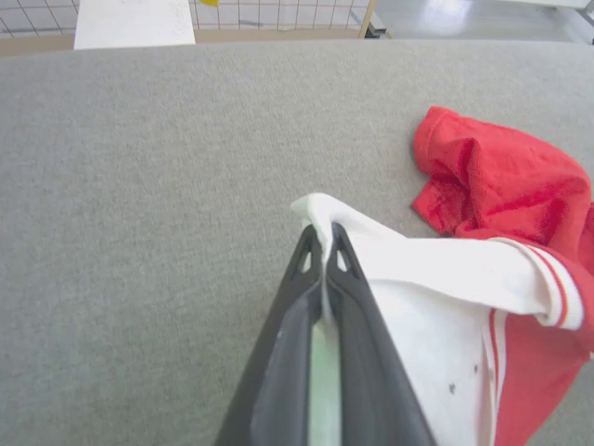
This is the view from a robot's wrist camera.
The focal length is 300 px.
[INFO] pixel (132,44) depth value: 58.0 cm
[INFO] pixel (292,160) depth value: 23.2 cm
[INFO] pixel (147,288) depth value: 18.1 cm
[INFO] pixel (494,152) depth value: 20.6 cm
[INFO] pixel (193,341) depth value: 17.2 cm
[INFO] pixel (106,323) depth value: 17.1 cm
